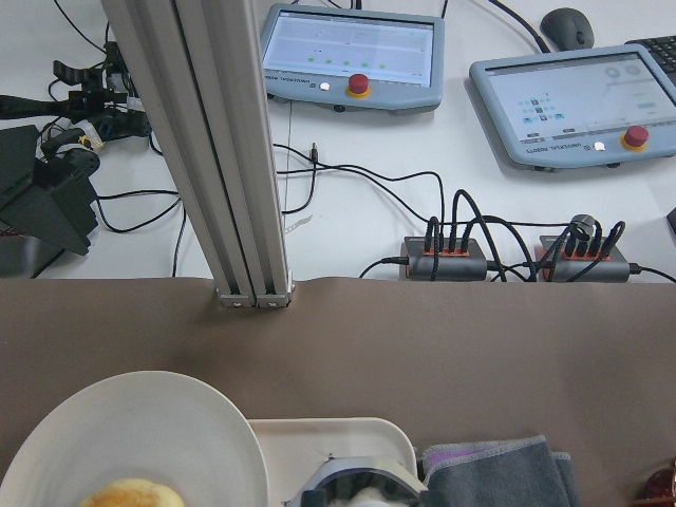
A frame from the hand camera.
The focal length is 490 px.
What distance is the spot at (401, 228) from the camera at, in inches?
Its depth is about 25.3 in.
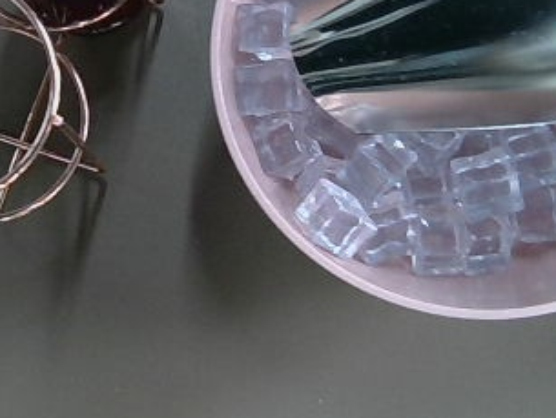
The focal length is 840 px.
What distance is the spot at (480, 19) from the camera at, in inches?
Its depth is about 12.5 in.
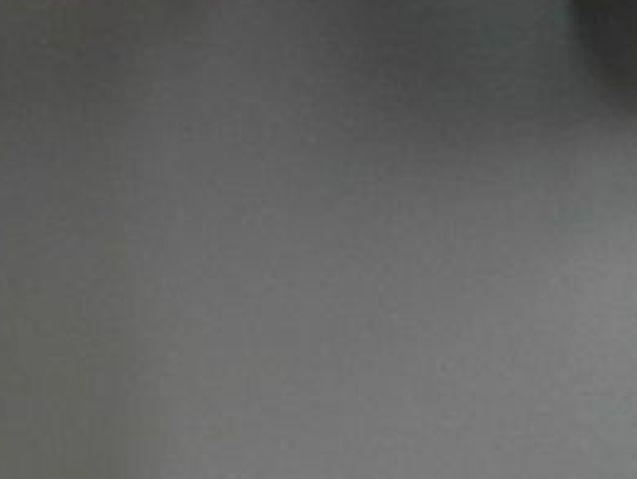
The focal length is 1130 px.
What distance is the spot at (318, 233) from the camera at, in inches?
Its depth is about 11.8 in.
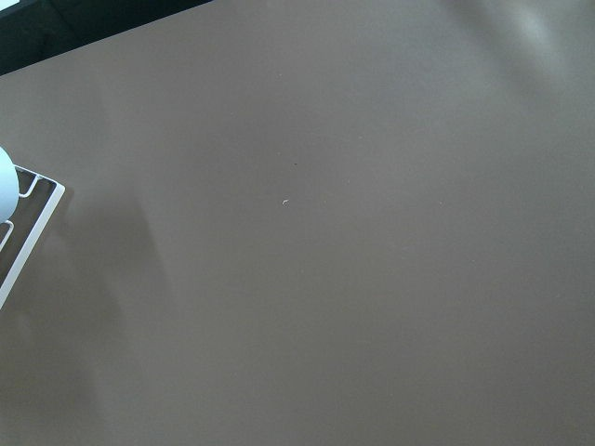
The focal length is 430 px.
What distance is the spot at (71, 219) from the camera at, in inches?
Its depth is about 18.0 in.
